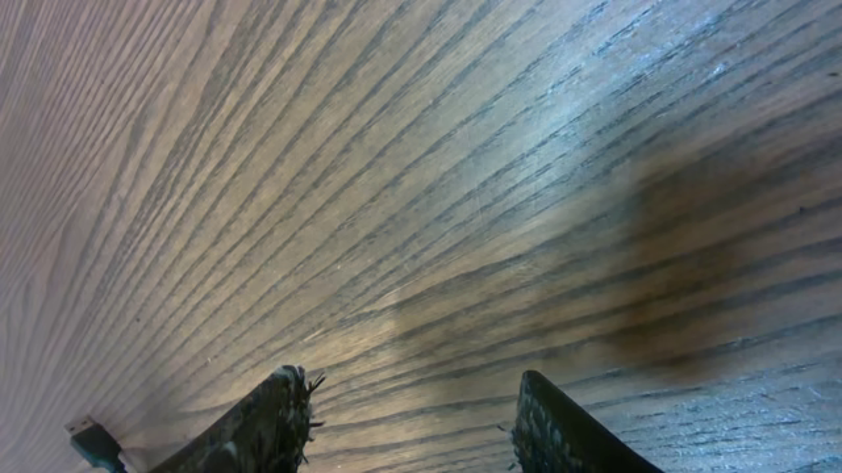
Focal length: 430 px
Operator: In a straight line, how far is the black plug from the fingertips?
[A] 5.1 inches
[B] 10.4 inches
[C] 7.3 inches
Robot: [B] 10.4 inches
